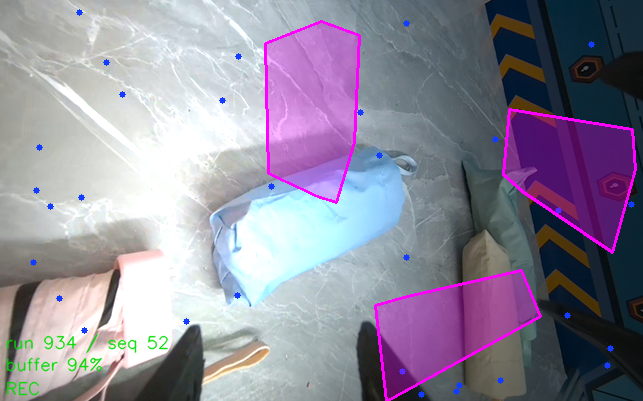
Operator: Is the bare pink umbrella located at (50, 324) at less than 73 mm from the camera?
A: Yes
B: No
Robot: B
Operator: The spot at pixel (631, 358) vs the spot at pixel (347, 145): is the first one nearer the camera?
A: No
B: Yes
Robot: B
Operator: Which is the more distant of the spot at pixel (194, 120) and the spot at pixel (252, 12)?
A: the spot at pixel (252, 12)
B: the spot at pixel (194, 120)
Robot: A
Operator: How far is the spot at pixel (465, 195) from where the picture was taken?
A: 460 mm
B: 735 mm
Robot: A
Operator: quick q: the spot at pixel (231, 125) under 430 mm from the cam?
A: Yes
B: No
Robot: A
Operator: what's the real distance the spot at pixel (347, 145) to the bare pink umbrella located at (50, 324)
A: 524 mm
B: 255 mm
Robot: B
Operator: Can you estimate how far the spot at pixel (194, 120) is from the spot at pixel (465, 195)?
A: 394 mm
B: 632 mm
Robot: A
